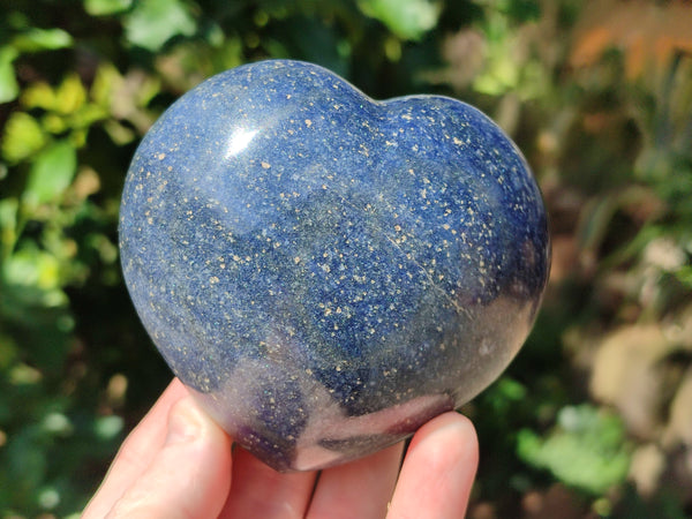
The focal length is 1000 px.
The distance between the lens and point <193, 149> is 21.4 centimeters.
Of point <6, 80> and the lazulite stone, the shallower in depth is the lazulite stone.
Between point <192, 32> and point <107, 220>, the one lying at greater depth is point <107, 220>.
Point <192, 32> and the lazulite stone located at <331, 257> sit about 8.2 centimeters from each other.
